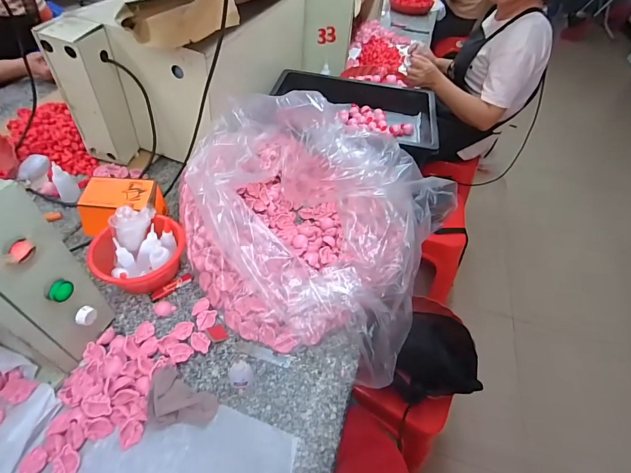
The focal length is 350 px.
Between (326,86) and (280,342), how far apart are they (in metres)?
0.814

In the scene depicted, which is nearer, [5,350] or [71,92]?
[5,350]

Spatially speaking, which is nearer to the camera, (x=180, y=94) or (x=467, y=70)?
(x=180, y=94)

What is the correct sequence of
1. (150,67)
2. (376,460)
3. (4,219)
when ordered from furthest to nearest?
(150,67) → (376,460) → (4,219)

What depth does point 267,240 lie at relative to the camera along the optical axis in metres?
0.596

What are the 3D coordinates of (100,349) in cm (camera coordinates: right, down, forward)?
(-32.8, 17.2, 52.9)

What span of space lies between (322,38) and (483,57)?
0.518 m

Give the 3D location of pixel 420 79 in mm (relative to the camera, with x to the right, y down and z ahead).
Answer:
(309, -461, 1017)

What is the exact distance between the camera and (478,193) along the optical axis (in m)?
1.846

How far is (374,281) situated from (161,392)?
37.1cm

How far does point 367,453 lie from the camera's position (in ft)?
1.934

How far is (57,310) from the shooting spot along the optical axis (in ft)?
1.506

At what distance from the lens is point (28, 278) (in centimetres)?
40.2

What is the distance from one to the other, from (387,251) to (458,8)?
239.2cm

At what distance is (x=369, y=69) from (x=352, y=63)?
0.339 feet

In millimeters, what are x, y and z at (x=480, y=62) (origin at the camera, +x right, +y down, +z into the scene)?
(532, -559, 1116)

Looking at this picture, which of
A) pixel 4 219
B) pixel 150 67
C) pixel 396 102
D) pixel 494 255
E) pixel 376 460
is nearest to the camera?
pixel 4 219

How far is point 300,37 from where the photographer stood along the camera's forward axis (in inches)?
44.53

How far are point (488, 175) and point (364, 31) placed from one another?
3.813 feet

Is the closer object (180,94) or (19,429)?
(19,429)

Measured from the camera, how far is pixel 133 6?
24.94 inches

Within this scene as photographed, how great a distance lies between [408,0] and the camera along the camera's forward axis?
184.1 cm

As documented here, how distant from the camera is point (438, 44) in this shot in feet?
7.866
